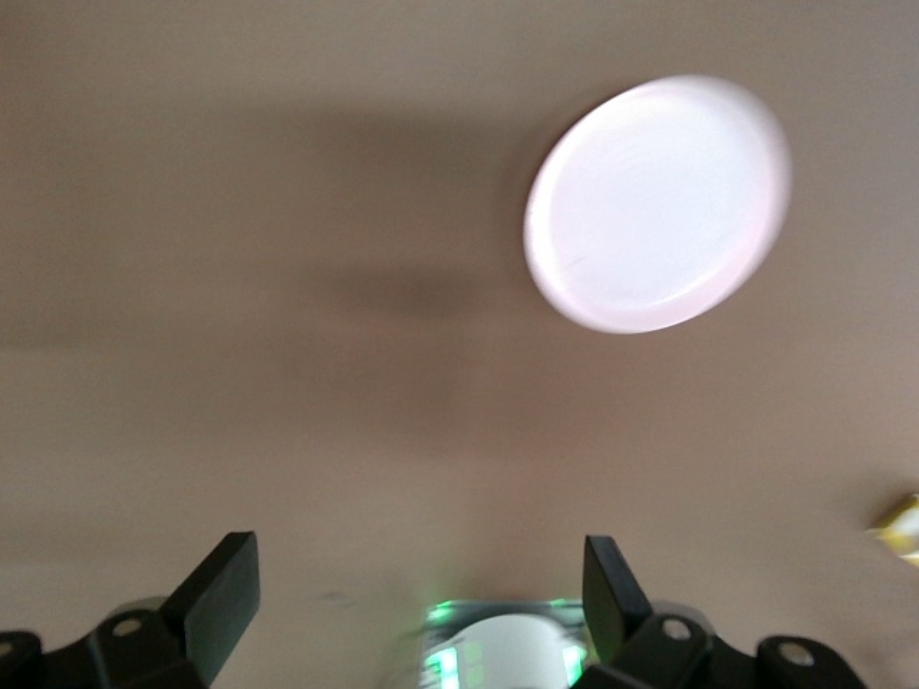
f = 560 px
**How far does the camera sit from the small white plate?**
41.1cm

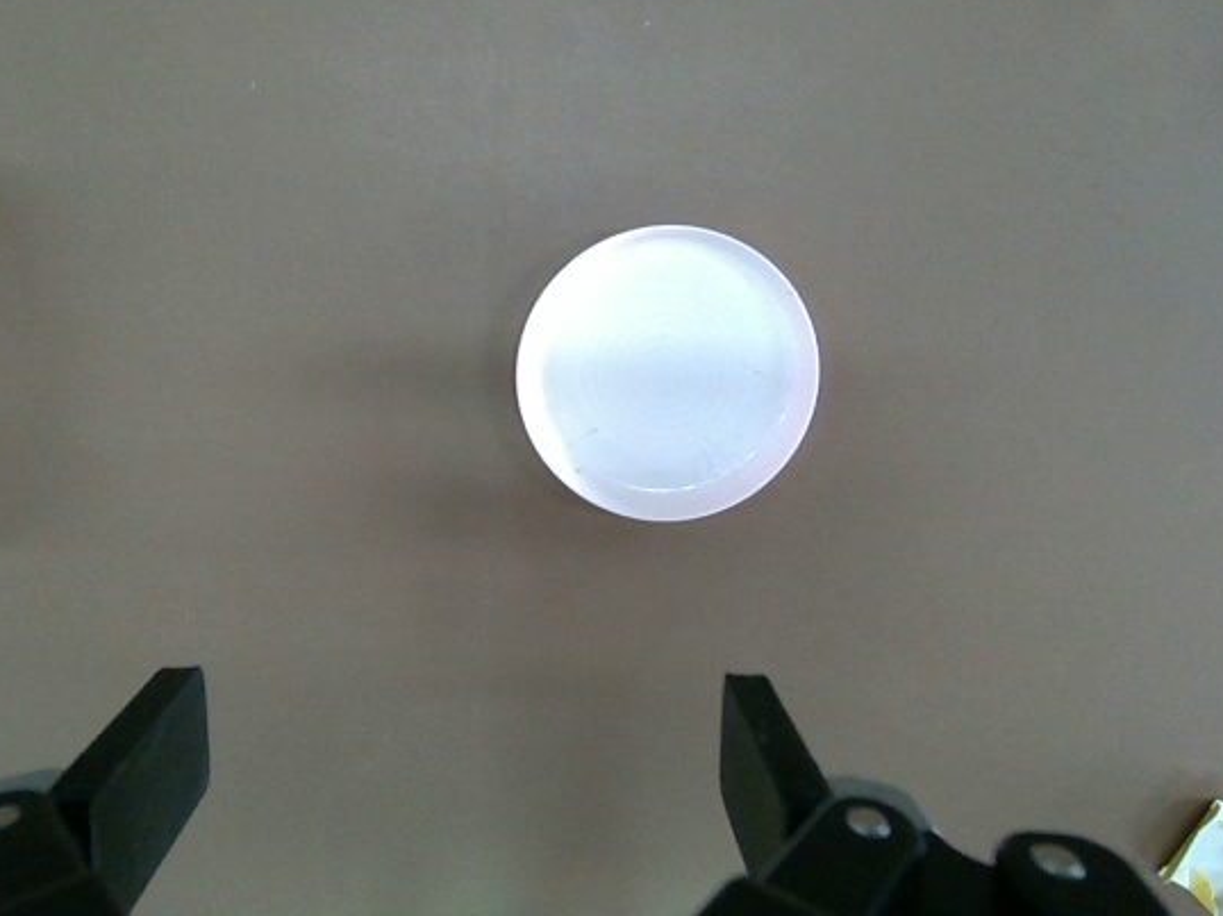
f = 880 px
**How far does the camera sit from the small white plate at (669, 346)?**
55.3cm

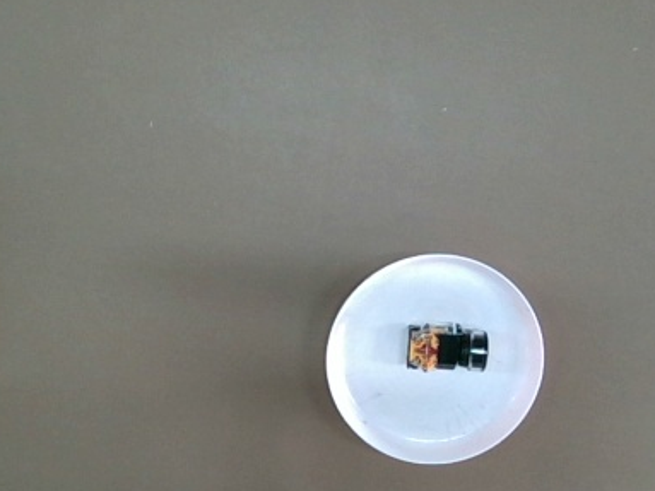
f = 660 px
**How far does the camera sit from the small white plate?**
59.1cm

